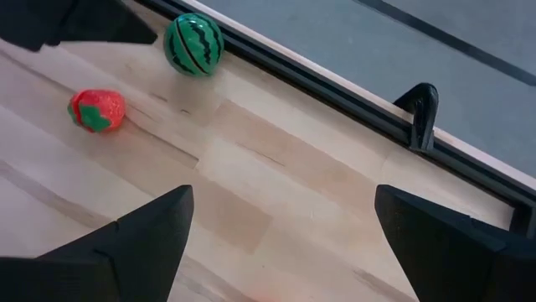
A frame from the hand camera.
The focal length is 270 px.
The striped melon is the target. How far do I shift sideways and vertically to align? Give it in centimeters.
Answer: 8.4 to the left, then 6.6 up
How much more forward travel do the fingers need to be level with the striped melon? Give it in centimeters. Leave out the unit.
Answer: 19.4
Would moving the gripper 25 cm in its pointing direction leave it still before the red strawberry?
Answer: no
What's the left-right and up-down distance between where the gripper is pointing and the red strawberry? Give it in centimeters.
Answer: 17.4 to the left, then 0.3 up
